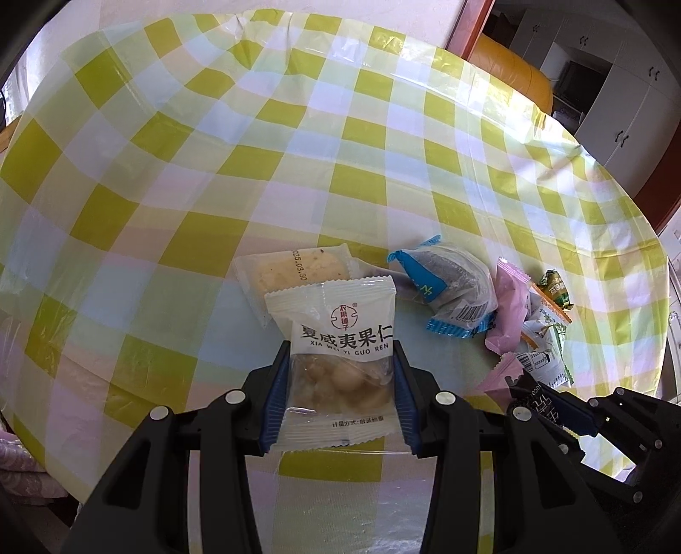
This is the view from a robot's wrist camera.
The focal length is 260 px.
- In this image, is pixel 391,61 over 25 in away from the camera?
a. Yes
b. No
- b.
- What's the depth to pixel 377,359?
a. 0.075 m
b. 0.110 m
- b.
